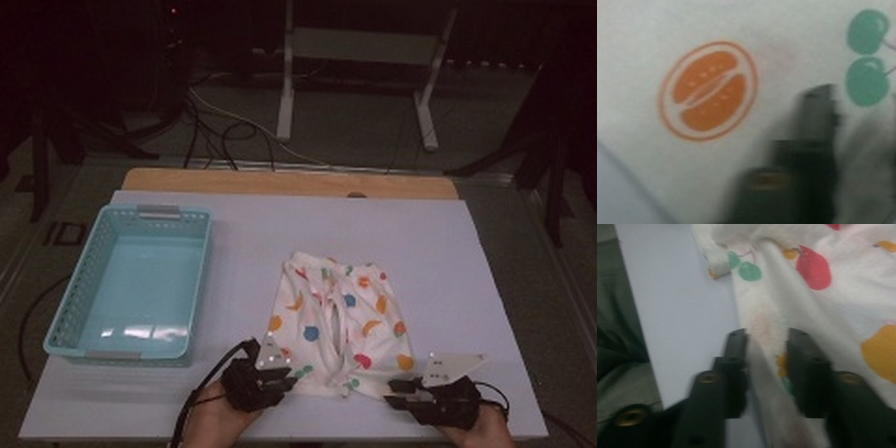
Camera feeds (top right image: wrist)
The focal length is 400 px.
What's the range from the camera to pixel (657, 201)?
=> About 11.2 centimetres.
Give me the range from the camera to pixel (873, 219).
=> Around 9.0 centimetres.
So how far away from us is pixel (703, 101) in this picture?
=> Looks like 12.1 centimetres.
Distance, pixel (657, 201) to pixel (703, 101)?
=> Approximately 3.0 centimetres.
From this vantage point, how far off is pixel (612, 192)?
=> The depth is 11.4 centimetres.
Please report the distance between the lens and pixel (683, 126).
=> The camera is 11.9 centimetres from pixel (683, 126).
